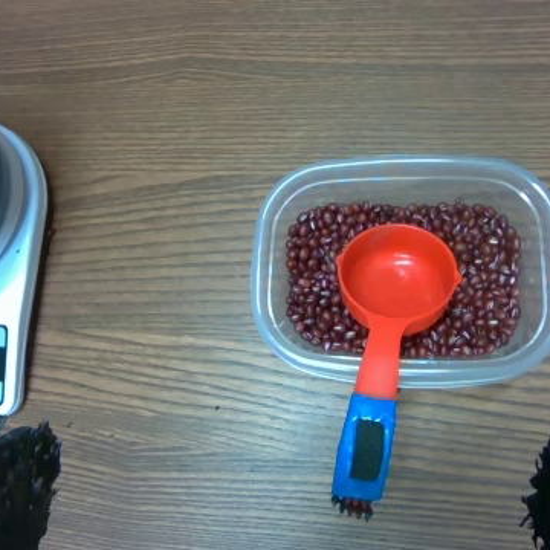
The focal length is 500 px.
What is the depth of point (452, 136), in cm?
34.9
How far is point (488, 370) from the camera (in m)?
0.241
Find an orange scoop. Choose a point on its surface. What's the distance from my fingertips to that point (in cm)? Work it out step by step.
Where the fingertips would meet: pixel (301, 454), depth ≈ 9.5 cm
Orange scoop: pixel (396, 262), depth ≈ 29.6 cm
Ahead = object depth - fingertip depth = 29.6 - 9.5 = 20.1 cm
Right of the fingertips ≈ 5.6 cm
Down from the fingertips ≈ -4.1 cm
Straight-line distance = √(ahead² + right² + down²) = √(20.1² + 5.6² + (-4.1)²) = 21.3 cm
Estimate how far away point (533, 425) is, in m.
0.298
